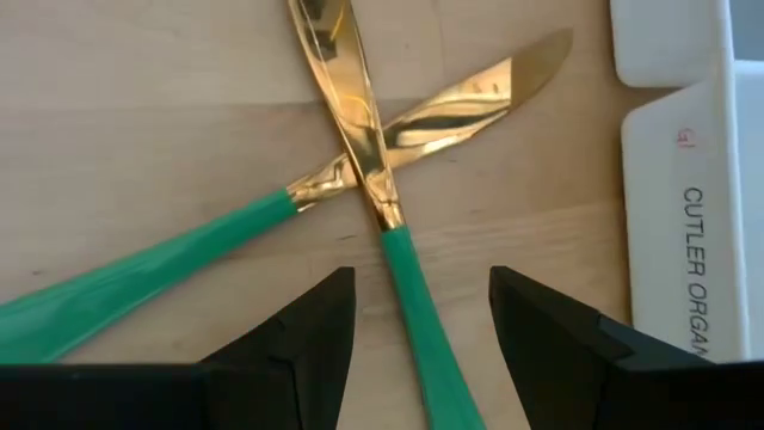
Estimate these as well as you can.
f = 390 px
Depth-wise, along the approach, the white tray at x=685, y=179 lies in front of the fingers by 0.04 metres.
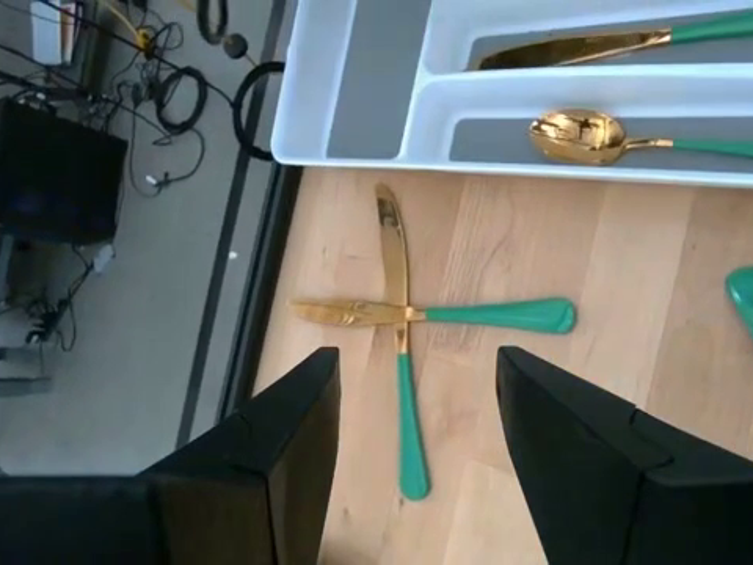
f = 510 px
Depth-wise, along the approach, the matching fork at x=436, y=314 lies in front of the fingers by 0.23 metres.
